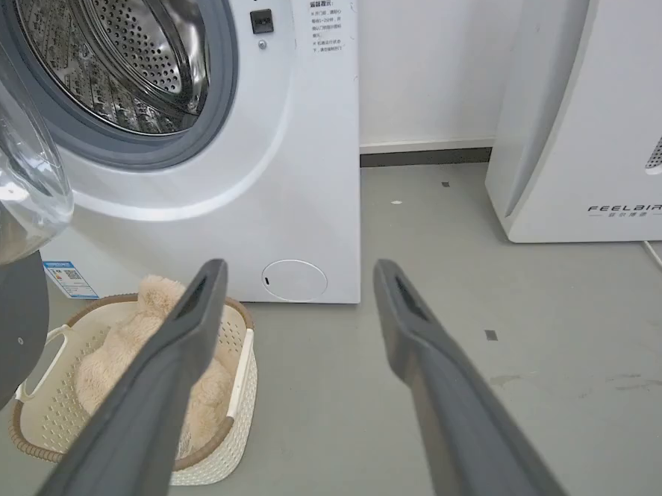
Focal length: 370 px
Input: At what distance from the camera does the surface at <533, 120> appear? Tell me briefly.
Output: About 64.2 centimeters from the camera.
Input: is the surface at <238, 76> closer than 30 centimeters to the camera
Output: No.
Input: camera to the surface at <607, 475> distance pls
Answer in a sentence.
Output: The camera is 48.0 centimeters from the surface at <607, 475>.
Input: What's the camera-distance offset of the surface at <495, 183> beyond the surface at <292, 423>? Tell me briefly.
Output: Estimated 28.1 centimeters.
